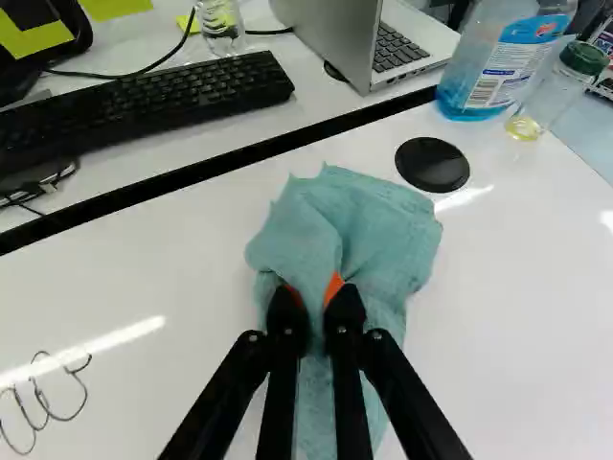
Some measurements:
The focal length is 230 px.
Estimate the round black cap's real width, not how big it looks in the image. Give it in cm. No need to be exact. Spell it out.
nine centimetres
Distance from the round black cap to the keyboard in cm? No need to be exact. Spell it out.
thirty-seven centimetres
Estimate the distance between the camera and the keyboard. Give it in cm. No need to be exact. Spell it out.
twenty-eight centimetres
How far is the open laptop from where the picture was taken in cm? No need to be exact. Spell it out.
thirty centimetres
